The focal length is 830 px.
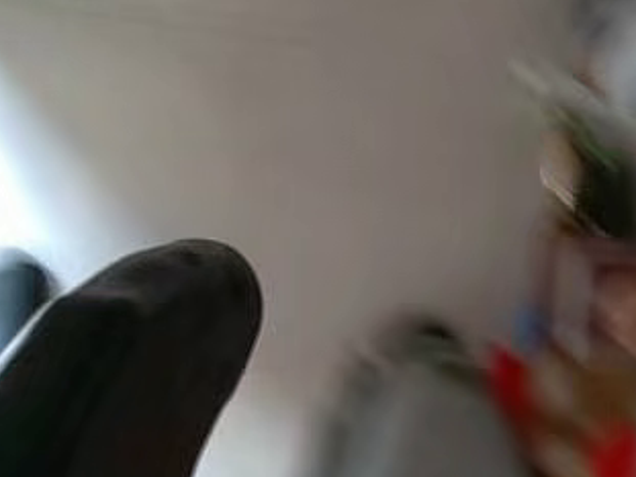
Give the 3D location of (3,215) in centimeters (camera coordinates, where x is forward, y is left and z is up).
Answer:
(70.3, 24.9, 1.9)

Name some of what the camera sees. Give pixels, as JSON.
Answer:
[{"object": "floor", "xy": [340, 164]}]

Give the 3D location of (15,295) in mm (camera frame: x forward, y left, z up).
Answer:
(671, 227, -43)

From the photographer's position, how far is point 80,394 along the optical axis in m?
0.07

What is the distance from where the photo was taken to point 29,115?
0.69 meters

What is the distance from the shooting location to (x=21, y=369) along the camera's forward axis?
7.2cm

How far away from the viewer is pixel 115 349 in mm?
74

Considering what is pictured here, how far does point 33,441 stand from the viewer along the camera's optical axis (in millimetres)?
65

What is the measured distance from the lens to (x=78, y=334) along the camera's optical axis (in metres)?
0.07

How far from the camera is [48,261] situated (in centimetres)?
70.4

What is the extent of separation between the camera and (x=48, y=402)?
2.68 inches
